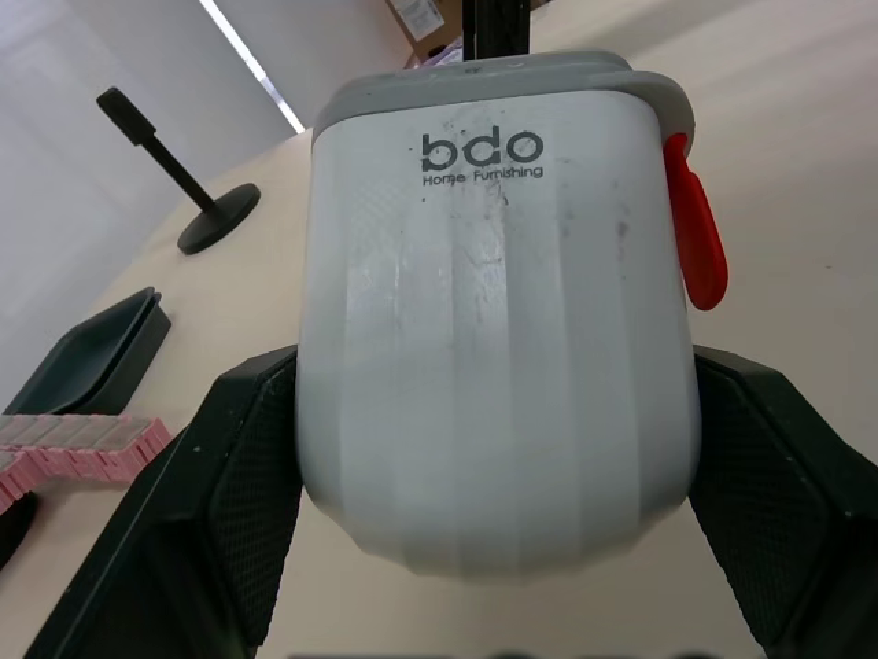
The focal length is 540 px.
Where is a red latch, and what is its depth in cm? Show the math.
Location: (700, 247)
Edges: (677, 133), (712, 307)
Size in pixels = √((712 - 677)² + (307 - 133)²) = 177 px
Real size ≈ 3.2 cm
Distance from the camera = focal length × real size / size in pixels = 540 × 3.2 / 177 = 9.8 cm
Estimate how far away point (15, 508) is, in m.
0.30
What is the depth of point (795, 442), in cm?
6.3
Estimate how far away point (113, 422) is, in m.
0.27
